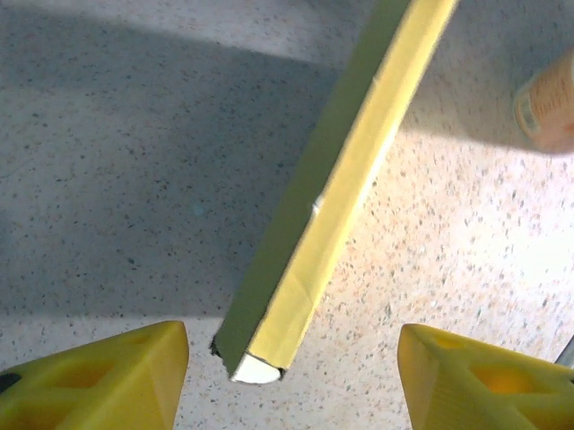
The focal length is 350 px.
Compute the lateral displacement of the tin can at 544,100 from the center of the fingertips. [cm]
17.9 cm right
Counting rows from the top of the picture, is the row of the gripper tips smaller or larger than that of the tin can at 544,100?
larger
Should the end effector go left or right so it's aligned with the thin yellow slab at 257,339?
left
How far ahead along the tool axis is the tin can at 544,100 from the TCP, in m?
roughly 0.192 m
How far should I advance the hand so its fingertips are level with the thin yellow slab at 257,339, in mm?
roughly 17 mm
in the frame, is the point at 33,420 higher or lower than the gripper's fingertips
lower
